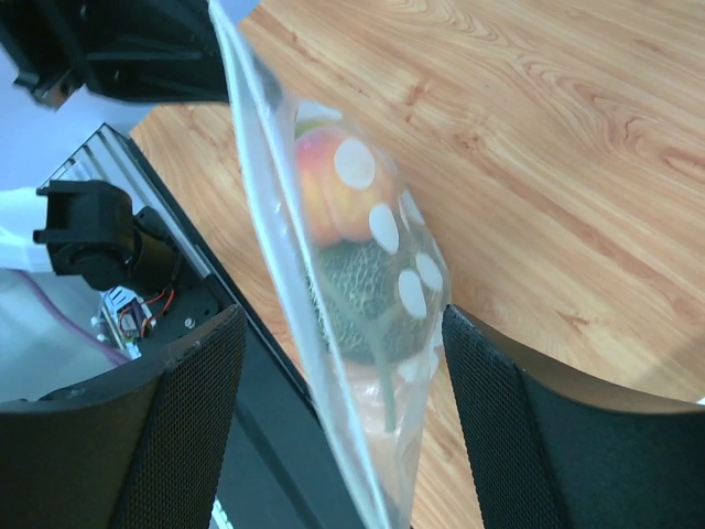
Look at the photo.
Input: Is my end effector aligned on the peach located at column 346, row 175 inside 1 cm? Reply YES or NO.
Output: NO
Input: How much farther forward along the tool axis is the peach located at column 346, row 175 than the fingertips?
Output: 11.3 cm
